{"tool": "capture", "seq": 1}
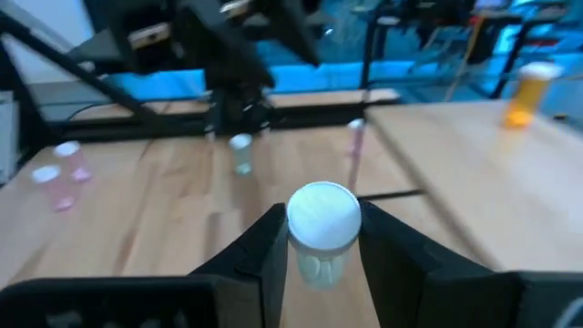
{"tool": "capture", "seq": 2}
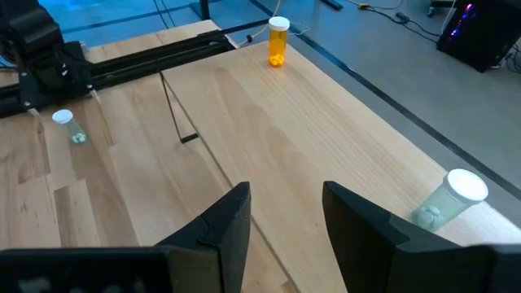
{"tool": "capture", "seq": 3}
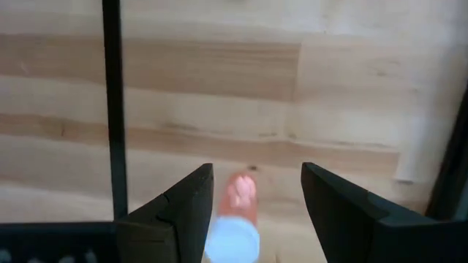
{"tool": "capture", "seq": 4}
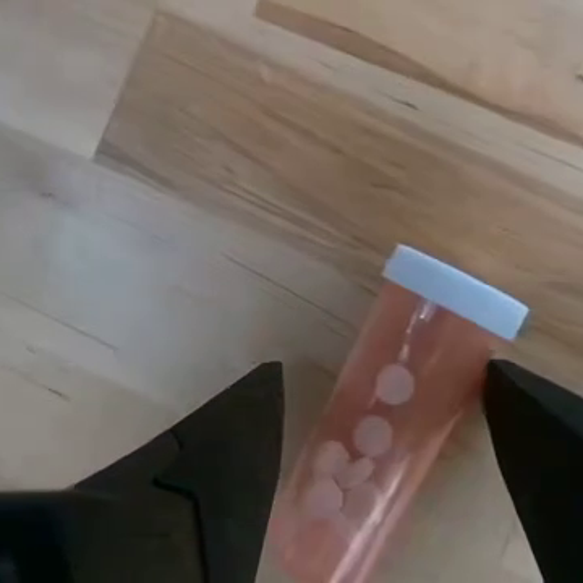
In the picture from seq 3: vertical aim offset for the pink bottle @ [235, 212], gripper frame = down by 2.8 cm
